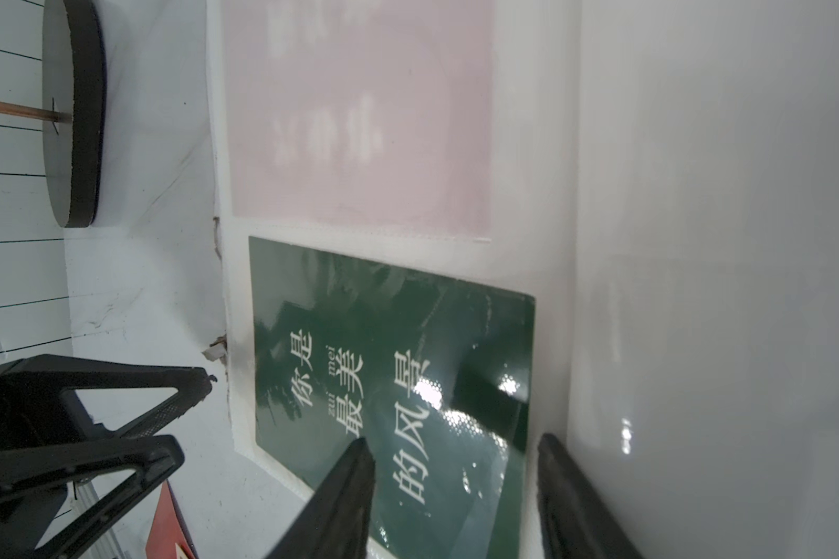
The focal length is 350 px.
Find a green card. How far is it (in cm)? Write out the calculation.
Pixel: (394, 354)
Edge pixels: (375, 539), (392, 266)
Span in pixels = √((392 - 375)² + (539 - 266)²) = 274 px
True span ≈ 9.5 cm
Depth = focal length · true span / span in pixels = 350 · 9.5 / 274 = 12.1 cm
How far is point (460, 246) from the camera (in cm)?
10.1
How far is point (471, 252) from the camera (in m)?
0.099
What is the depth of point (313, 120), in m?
0.135
